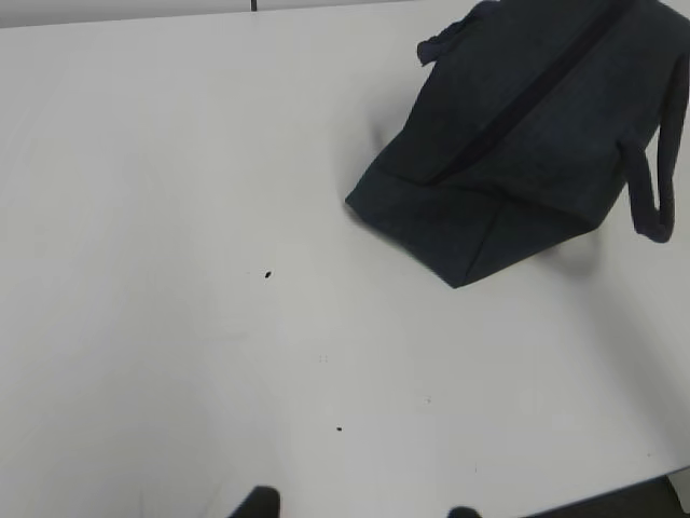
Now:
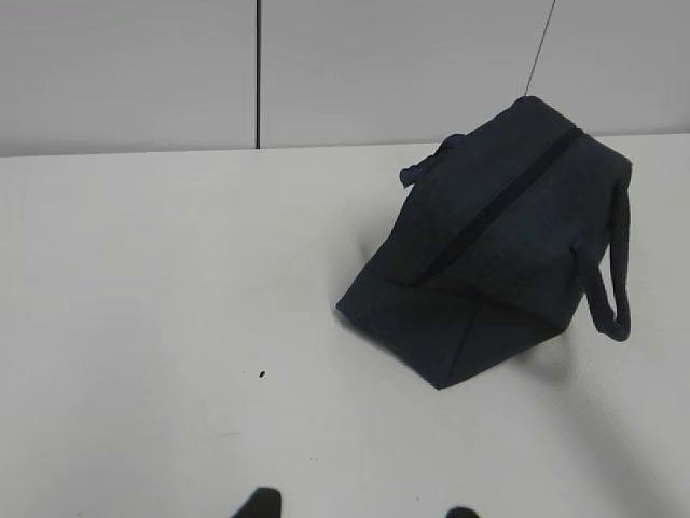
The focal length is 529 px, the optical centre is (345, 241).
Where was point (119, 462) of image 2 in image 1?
[125, 367]
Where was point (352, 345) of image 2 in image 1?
[362, 243]
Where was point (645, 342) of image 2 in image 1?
[682, 233]
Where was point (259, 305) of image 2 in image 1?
[262, 199]
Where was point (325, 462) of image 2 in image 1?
[334, 365]
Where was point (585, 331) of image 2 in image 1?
[619, 225]
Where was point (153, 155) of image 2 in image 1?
[136, 22]
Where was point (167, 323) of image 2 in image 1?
[165, 219]
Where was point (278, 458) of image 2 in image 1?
[287, 361]
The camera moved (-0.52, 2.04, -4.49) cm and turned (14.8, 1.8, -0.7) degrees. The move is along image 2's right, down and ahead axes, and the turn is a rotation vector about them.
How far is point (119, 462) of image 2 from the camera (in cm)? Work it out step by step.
Same point in image 1: (125, 367)
Lens distortion: small
Without the rotation = (125, 367) rotated by (-14.8, -1.8, 0.7) degrees = (78, 525)
Parallax in y = 525 - 462 = 63 px
Pixels from centre = 525 - 241 = 284 px
Depth = (focal length · move down - pixels from centre · move ahead) / parallax = (529 · 2.04 - 284 · (-4.49)) / 63 = (1079.16 - (-1275.16)) / 63 = 2354.32 / 63 = 37.4 cm
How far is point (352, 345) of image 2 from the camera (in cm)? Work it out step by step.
Same point in image 1: (362, 243)
Lens distortion: small
Without the rotation = (362, 243) rotated by (-14.8, -1.8, 0.7) degrees = (345, 383)
Parallax in y = 383 - 345 = 38 px
Pixels from centre = 383 - 241 = 142 px
Depth = (focal length · move down - pixels from centre · move ahead) / parallax = (529 · 2.04 - 142 · (-4.49)) / 38 = (1079.16 - (-637.58)) / 38 = 1716.74 / 38 = 45.2 cm
